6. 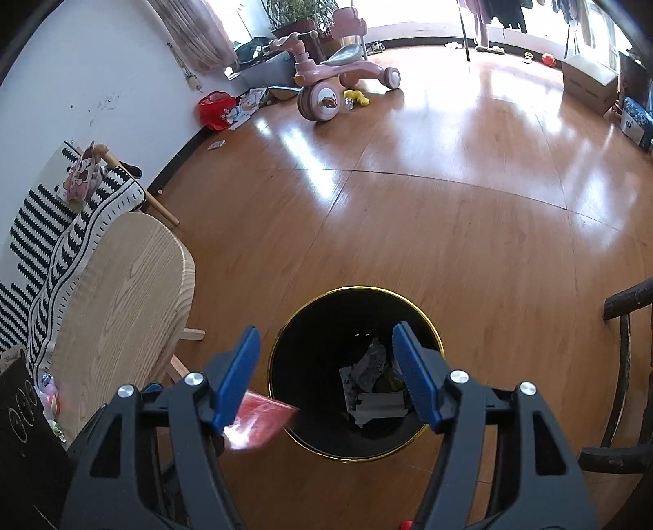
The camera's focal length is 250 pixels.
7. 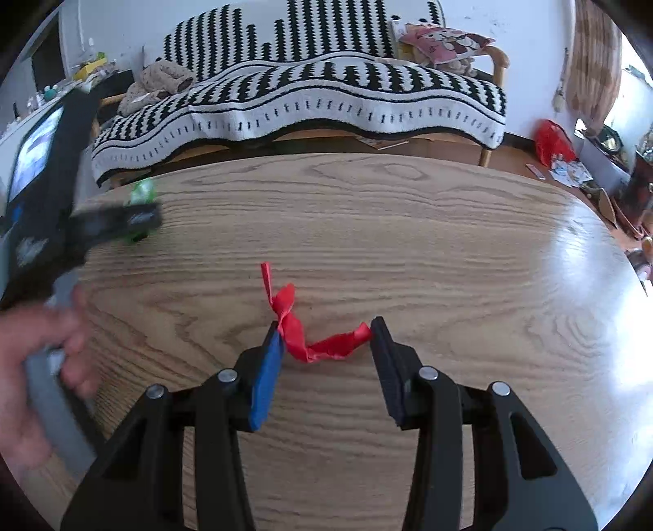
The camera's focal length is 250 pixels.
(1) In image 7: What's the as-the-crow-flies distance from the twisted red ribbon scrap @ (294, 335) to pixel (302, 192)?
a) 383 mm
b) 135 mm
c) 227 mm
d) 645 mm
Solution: b) 135 mm
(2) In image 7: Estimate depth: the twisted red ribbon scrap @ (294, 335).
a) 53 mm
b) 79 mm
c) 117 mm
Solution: c) 117 mm
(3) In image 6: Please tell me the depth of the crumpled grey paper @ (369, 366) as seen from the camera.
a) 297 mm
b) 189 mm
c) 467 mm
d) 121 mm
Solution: c) 467 mm
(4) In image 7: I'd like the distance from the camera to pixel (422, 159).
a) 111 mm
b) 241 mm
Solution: b) 241 mm
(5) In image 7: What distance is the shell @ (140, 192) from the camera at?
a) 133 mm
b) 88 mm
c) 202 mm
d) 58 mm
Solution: c) 202 mm
